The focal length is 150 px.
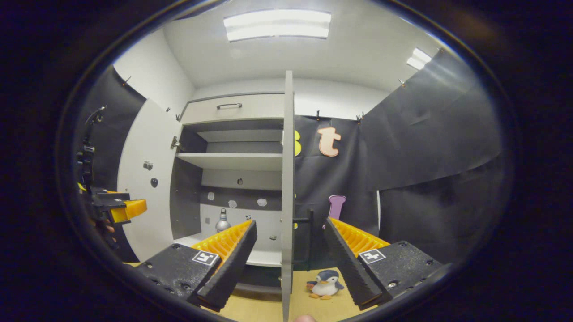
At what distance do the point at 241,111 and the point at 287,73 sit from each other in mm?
323

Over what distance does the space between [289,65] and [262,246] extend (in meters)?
2.58

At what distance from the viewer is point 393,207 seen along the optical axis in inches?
27.02

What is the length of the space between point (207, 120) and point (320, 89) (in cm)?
184.4

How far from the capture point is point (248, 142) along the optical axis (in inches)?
29.83

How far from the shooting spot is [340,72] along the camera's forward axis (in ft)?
6.09

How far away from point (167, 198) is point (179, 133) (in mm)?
318

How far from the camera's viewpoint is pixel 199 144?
65.8 centimetres

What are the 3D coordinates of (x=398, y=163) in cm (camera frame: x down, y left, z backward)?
(-0.4, -68.8, -68.5)

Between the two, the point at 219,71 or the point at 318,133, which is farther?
the point at 219,71

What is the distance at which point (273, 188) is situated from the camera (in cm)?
69.3

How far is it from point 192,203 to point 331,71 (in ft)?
8.78

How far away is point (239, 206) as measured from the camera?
26.41 inches

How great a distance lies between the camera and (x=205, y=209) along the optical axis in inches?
25.98

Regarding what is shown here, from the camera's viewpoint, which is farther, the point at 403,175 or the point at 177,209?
the point at 403,175

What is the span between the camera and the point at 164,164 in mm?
402

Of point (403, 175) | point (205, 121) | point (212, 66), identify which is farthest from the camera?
point (212, 66)

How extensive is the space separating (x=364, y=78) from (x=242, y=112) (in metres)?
2.58

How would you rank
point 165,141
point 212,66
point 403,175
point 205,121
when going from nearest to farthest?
1. point 165,141
2. point 205,121
3. point 403,175
4. point 212,66

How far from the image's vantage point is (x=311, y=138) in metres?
1.10

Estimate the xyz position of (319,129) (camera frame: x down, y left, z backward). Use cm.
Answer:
(-32.4, -26.9, -113.2)

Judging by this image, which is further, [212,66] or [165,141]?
[212,66]

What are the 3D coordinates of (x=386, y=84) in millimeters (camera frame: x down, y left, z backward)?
(-1753, -1950, -1843)
